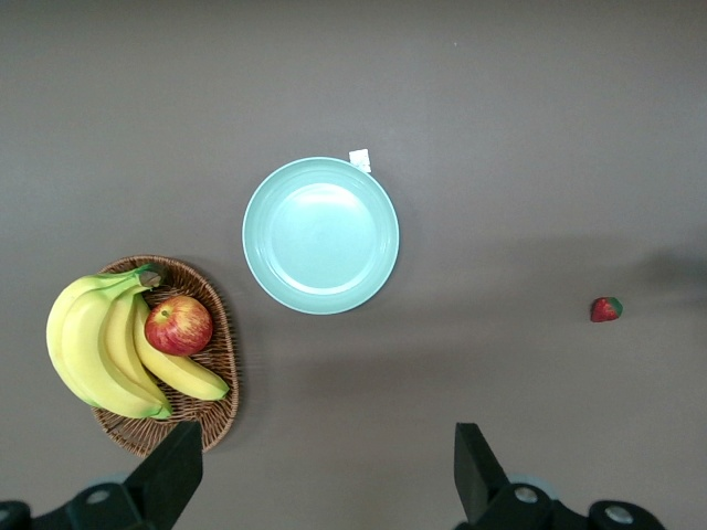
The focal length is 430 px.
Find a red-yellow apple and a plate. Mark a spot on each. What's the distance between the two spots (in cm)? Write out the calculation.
Red-yellow apple: at (180, 325), depth ≈ 51.3 cm
Plate: at (320, 223), depth ≈ 55.6 cm
Difference across the image ≈ 20.8 cm
Depth difference = 55.6 − 51.3 = 4.3 cm
Distance = √(difference across the image² + depth difference²) = √(20.8² + 4.3²) = 21.2 cm
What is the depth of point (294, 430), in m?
0.593
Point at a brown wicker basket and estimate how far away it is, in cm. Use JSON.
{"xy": [138, 436], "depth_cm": 57.9}
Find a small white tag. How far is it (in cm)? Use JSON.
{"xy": [359, 159], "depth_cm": 55.0}
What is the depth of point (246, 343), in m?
0.583
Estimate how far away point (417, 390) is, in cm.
58.0
